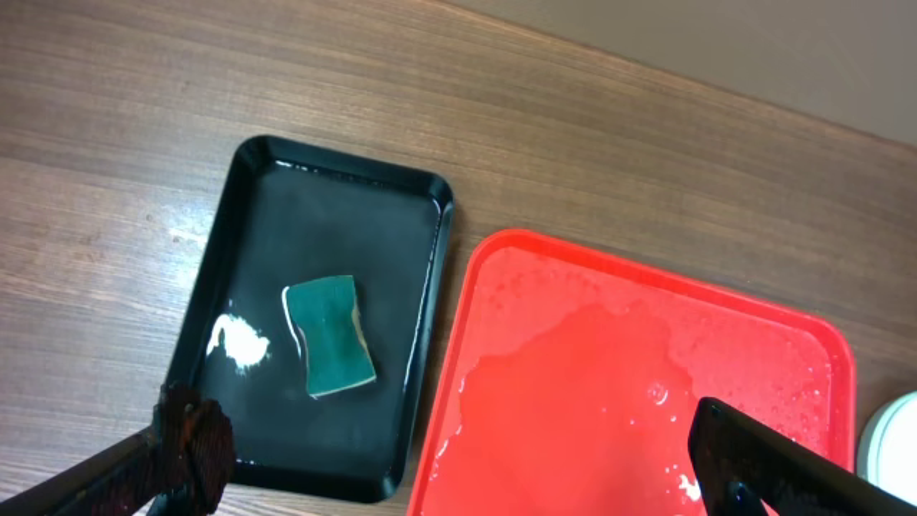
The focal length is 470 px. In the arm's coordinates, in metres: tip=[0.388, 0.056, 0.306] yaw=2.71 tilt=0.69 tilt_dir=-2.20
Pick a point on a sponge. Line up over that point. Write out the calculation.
Sponge: pixel (320, 300)
Going straight down, the gripper lands at: (401, 376)
Error right in the image ≈ -0.067 m
Error up in the image ≈ 0.060 m
Image right, in the arm's axes = (cos(yaw), sin(yaw)) = (cos(2.71), sin(2.71)) = (-0.908, 0.418)
Image up, in the arm's axes = (-sin(yaw), cos(yaw)) = (-0.418, -0.908)
Move = error right * image right + error up * image up = -0.067 * (-0.908, 0.418) + 0.060 * (-0.418, -0.908) = (0.036, -0.082) m
New position = tip + move = (0.388, 0.056) + (0.036, -0.082) = (0.424, -0.026) m
Distance to move = sqrt(0.036^2 + (-0.082)^2) = 0.090 m
Already lined up (within 0.02 m)? 0.090 >= 0.02, so no
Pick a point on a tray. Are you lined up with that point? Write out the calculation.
Tray: pixel (330, 214)
Going straight down, the gripper lands at: (401, 376)
Error right in the image ≈ -0.067 m
Error up in the image ≈ 0.142 m
Image right, in the arm's axes = (cos(yaw), sin(yaw)) = (cos(2.71), sin(2.71)) = (-0.908, 0.418)
Image up, in the arm's axes = (-sin(yaw), cos(yaw)) = (-0.418, -0.908)
Move = error right * image right + error up * image up = -0.067 * (-0.908, 0.418) + 0.142 * (-0.418, -0.908) = (0.001, -0.157) m
New position = tip + move = (0.388, 0.056) + (0.001, -0.157) = (0.389, -0.101) m
Distance to move = sqrt(0.001^2 + (-0.157)^2) = 0.157 m
Lined up (within 0.02 m)? 0.157 >= 0.02, so no
